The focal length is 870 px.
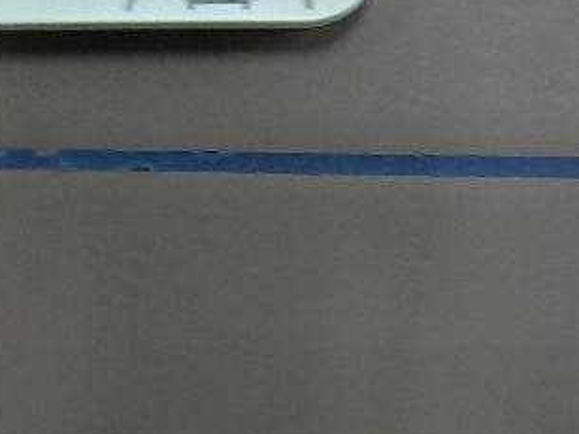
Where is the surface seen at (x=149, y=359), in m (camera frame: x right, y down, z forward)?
(-0.063, 0.064, 0.399)

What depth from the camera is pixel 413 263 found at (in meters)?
0.391

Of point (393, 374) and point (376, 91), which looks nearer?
point (393, 374)

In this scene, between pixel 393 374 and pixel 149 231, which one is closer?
pixel 393 374

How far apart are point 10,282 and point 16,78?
0.095 m

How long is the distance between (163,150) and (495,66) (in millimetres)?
158

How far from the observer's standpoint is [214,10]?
425mm

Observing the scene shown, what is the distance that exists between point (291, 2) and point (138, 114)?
0.088m

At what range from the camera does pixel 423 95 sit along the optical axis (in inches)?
15.95

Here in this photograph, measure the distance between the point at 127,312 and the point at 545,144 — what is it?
205mm

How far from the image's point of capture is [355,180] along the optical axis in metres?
0.402

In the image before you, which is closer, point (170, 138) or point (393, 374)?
point (393, 374)

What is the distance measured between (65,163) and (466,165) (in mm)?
185

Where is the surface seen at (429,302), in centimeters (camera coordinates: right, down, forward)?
(6.2, 3.8, 38.7)

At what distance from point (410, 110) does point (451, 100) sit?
0.064 ft

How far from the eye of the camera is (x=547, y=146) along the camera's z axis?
393 millimetres

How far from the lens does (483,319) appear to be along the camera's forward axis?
1.254 ft

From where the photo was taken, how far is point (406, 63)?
409 mm

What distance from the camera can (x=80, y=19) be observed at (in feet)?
1.395

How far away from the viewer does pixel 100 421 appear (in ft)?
1.302

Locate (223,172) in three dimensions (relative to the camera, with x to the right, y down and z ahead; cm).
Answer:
(-3.0, -2.0, 41.1)
